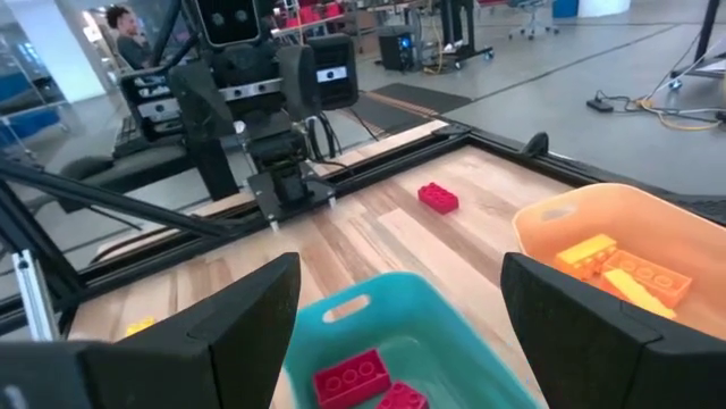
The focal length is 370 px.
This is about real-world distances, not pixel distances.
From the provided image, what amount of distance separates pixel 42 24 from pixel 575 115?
5676 mm

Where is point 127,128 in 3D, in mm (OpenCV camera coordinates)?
(-701, -224, 1063)

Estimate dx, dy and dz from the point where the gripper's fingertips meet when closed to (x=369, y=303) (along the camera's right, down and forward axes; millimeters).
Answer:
(-9, 75, 244)

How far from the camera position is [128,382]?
4.1 cm

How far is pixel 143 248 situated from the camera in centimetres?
60.5

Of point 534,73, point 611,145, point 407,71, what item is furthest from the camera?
point 407,71

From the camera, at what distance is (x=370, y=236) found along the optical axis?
54.4 centimetres

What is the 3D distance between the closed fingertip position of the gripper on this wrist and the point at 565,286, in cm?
4.4

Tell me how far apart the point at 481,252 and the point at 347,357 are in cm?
21.6

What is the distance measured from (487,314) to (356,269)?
0.576 feet

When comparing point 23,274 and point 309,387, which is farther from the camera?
point 23,274

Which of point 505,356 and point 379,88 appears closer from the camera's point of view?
point 505,356

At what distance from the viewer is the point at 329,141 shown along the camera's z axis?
1.62 metres

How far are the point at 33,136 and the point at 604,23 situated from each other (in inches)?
293.04

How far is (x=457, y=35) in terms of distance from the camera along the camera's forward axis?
4.61 meters

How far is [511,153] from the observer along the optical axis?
0.65m

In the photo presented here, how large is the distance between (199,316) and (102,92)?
593.5 centimetres

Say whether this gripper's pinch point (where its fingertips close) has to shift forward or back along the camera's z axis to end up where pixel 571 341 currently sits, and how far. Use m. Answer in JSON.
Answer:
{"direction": "back", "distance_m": 0.034}

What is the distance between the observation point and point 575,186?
21.41 inches

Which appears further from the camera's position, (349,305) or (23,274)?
(23,274)

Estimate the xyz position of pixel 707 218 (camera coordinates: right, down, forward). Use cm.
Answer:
(38.7, 1.5, 41.5)

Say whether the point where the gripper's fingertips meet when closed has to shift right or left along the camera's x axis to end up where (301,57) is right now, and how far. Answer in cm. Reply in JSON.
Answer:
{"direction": "left", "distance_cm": 6.4}

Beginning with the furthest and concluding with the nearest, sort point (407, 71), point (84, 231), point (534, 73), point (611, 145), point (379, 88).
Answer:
point (407, 71) → point (379, 88) → point (534, 73) → point (84, 231) → point (611, 145)

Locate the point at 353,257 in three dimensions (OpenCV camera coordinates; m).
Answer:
(-0.020, 0.071, 0.510)

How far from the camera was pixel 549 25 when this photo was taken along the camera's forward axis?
203.38 inches

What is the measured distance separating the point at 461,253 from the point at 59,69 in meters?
5.76

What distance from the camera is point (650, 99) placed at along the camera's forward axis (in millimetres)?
2696
